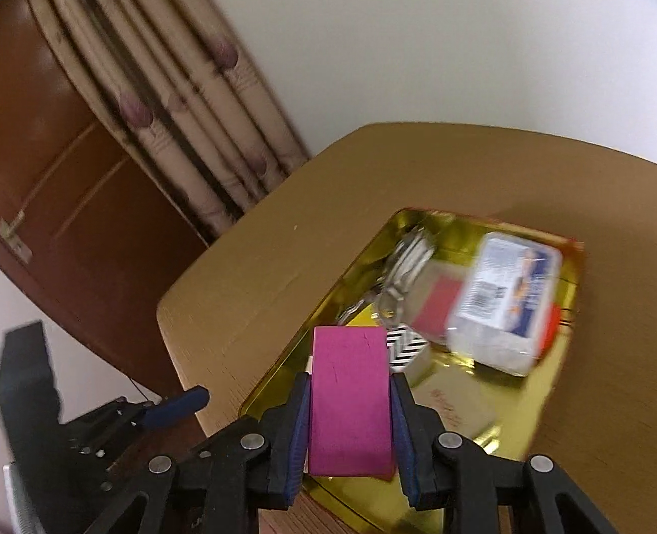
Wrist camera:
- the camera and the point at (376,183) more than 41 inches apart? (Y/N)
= N
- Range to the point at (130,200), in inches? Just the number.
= 30.7
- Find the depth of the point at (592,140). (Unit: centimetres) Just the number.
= 31.2
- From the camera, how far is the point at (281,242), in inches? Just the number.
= 17.5
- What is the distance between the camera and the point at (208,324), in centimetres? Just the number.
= 39.0
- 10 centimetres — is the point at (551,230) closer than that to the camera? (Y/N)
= N
